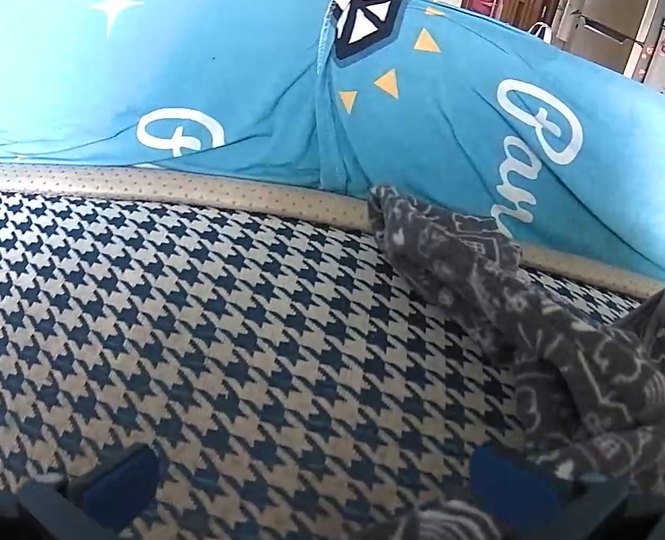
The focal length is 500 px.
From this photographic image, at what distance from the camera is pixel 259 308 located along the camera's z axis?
0.997 ft

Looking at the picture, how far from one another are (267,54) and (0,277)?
0.26 m

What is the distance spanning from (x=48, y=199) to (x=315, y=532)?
33.3 centimetres

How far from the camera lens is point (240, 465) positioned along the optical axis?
22.6 centimetres

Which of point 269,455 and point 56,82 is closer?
point 269,455

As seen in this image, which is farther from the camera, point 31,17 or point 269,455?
point 31,17

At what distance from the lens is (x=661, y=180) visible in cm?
38.3

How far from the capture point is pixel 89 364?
0.25 metres

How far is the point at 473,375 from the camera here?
290 millimetres

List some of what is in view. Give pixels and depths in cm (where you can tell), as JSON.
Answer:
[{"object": "dark grey garment", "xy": [639, 379]}, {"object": "blue cushion", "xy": [242, 91], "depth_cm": 37.3}]

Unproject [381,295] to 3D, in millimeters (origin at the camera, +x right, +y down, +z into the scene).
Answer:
(33, 16, 331)

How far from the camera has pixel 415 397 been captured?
0.892ft

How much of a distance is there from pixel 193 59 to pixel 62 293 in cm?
20.8

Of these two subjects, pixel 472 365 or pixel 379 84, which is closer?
pixel 472 365

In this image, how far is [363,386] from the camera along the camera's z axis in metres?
0.27

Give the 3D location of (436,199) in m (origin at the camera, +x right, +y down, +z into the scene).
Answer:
(0.084, -0.059, 0.400)

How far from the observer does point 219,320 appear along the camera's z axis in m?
0.29

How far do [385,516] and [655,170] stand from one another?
378mm
